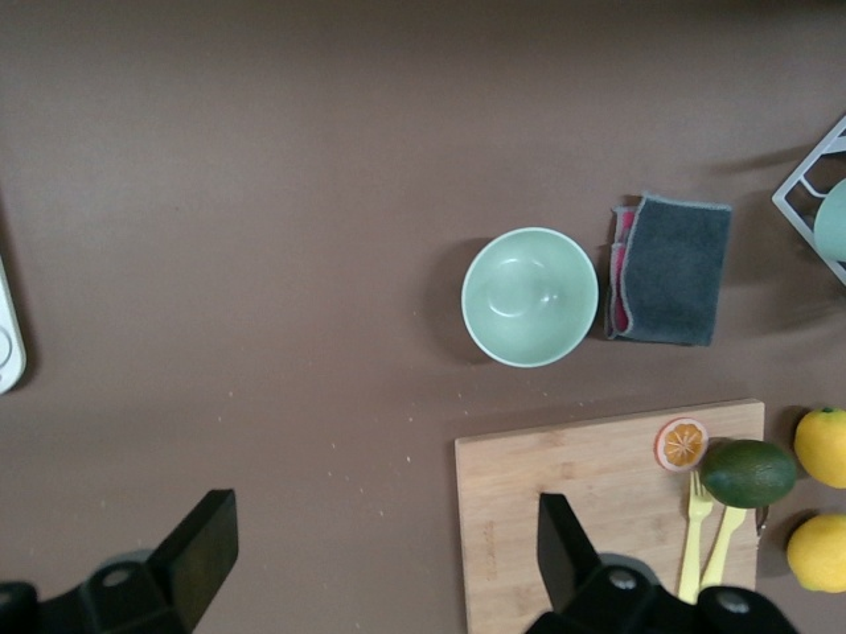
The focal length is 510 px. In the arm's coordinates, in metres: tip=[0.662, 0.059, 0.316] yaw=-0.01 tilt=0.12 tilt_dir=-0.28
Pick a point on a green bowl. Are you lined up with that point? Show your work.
Green bowl: at (530, 293)
Going straight down, the gripper lands at: (371, 333)
Error right in the picture ≈ 0.148 m
Error up in the picture ≈ 0.035 m
Picture right, in the arm's axes = (cos(yaw), sin(yaw)) = (cos(-0.01), sin(-0.01)) = (1.000, -0.010)
Picture up, in the arm's axes = (-sin(yaw), cos(yaw)) = (0.010, 1.000)
Move = error right × picture right + error up × picture up = 0.148 × (1.000, -0.010) + 0.035 × (0.010, 1.000) = (0.148, 0.034) m
Goal = tip + move = (0.662, 0.059) + (0.148, 0.034) = (0.810, 0.093) m
Distance to move = √(0.148² + 0.034²) = 0.152 m
Lined up (within 0.02 m)? 0.152 ≥ 0.02, so no
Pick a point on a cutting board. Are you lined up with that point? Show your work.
Cutting board: at (629, 502)
Going straight down, the gripper lands at: (371, 333)
Error right in the picture ≈ 0.263 m
Error up in the picture ≈ -0.185 m
Picture right, in the arm's axes = (cos(yaw), sin(yaw)) = (cos(-0.01), sin(-0.01)) = (1.000, -0.010)
Picture up, in the arm's axes = (-sin(yaw), cos(yaw)) = (0.010, 1.000)
Move = error right × picture right + error up × picture up = 0.263 × (1.000, -0.010) + (-0.185) × (0.010, 1.000) = (0.261, -0.188) m
Goal = tip + move = (0.662, 0.059) + (0.261, -0.188) = (0.923, -0.129) m
Distance to move = √(0.261² + (-0.188)²) = 0.322 m
Lined up (within 0.02 m)? 0.322 ≥ 0.02, so no
